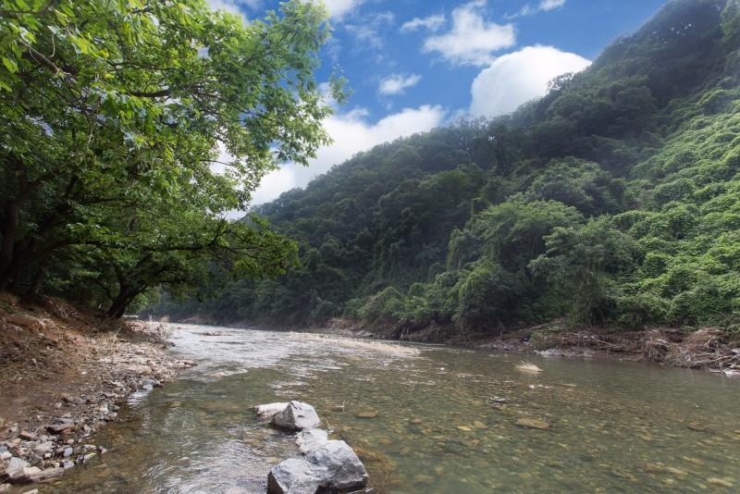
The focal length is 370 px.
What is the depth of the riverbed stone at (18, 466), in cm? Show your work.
Endpoints: (20, 458), (11, 479)
Real size ~ 23.5 cm
Size in the image = sqrt((20 - 11)**2 + (479 - 458)**2) = 23 px
Distance from the camera = focal length * real size / size in the image = 370 * 23.5 / 23 = 378.0 cm
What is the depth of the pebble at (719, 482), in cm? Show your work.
Endpoints: (706, 480), (734, 483)
Real size ~ 33.8 cm
Size in the image = sqrt((734 - 706)**2 + (483 - 480)**2) = 28 px
Distance from the camera = focal length * real size / size in the image = 370 * 33.8 / 28 = 446.6 cm
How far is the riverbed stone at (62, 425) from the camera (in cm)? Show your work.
Endpoints: (46, 429), (74, 420)
Real size ~ 39.5 cm
Size in the image = sqrt((74 - 46)**2 + (429 - 420)**2) = 29 px
Distance from the camera = focal length * real size / size in the image = 370 * 39.5 / 29 = 504.0 cm
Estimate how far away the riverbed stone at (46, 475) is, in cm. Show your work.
Endpoints: (30, 480), (63, 469)
Real size ~ 36.5 cm
Size in the image = sqrt((63 - 30)**2 + (480 - 469)**2) = 35 px
Distance from the camera = focal length * real size / size in the image = 370 * 36.5 / 35 = 385.9 cm
